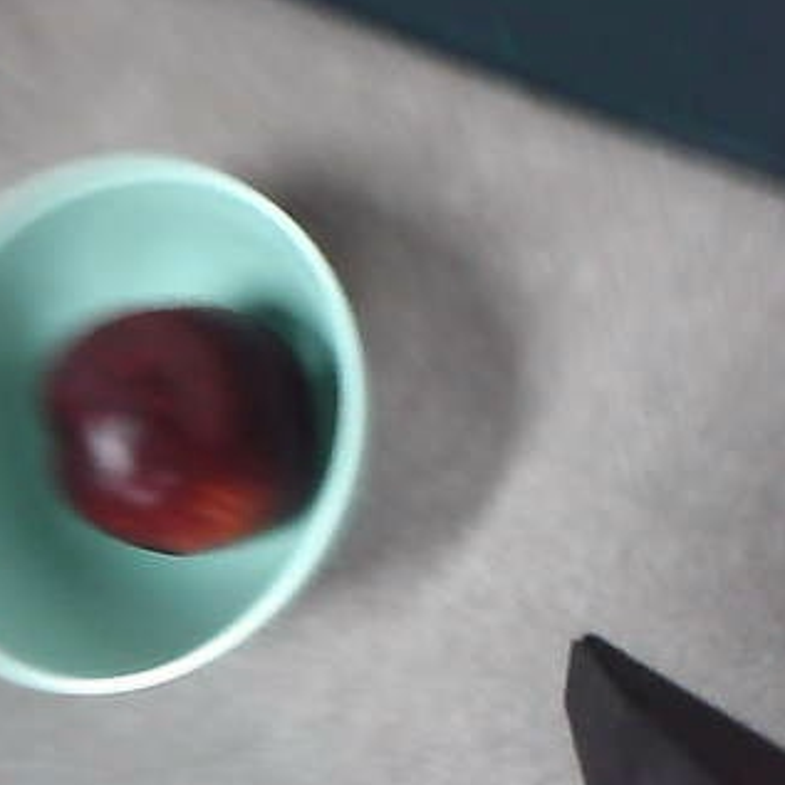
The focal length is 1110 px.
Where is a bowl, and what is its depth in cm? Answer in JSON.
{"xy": [55, 607], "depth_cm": 26.5}
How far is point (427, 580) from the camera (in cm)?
26.9
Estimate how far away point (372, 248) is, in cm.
29.1
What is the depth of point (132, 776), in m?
0.289
